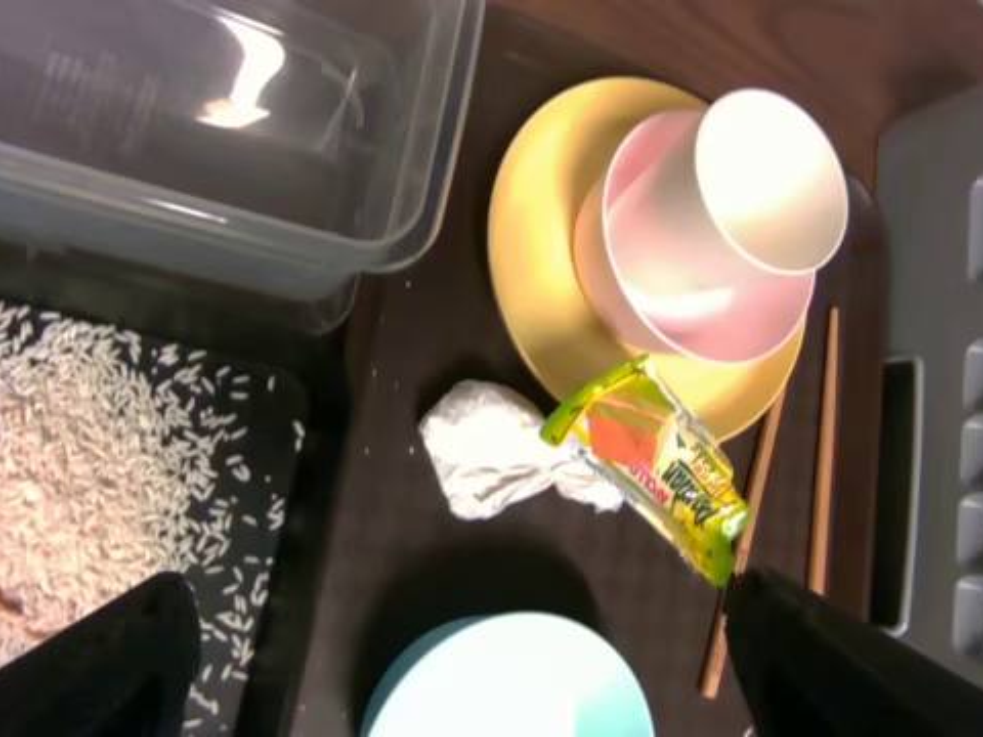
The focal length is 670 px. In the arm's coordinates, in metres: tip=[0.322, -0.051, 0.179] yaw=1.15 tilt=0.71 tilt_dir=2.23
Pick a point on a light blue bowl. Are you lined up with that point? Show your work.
Light blue bowl: at (515, 674)
Where the gripper would land, going straight down: (282, 519)
Error right in the image ≈ 0.095 m
Error up in the image ≈ -0.064 m
Image right, in the arm's axes = (cos(yaw), sin(yaw)) = (cos(1.15), sin(1.15)) = (0.408, 0.913)
Image up, in the arm's axes = (-sin(yaw), cos(yaw)) = (-0.913, 0.408)
Move = error right * image right + error up * image up = 0.095 * (0.408, 0.913) + (-0.064) * (-0.913, 0.408) = (0.097, 0.061) m
Goal = tip + move = (0.322, -0.051) + (0.097, 0.061) = (0.419, 0.010) m
Length of the move = sqrt(0.097^2 + 0.061^2) = 0.115 m
Lined up (within 0.02 m)? 0.115 >= 0.02, so no
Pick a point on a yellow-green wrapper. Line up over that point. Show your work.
Yellow-green wrapper: at (623, 422)
Where the gripper would land, going straight down: (282, 519)
Error right in the image ≈ 0.132 m
Error up in the image ≈ 0.040 m
Image right, in the arm's axes = (cos(yaw), sin(yaw)) = (cos(1.15), sin(1.15)) = (0.408, 0.913)
Image up, in the arm's axes = (-sin(yaw), cos(yaw)) = (-0.913, 0.408)
Move = error right * image right + error up * image up = 0.132 * (0.408, 0.913) + 0.040 * (-0.913, 0.408) = (0.017, 0.137) m
Goal = tip + move = (0.322, -0.051) + (0.017, 0.137) = (0.339, 0.086) m
Length of the move = sqrt(0.017^2 + 0.137^2) = 0.138 m
Lined up before moving (within 0.02 m)? 0.138 >= 0.02, so no
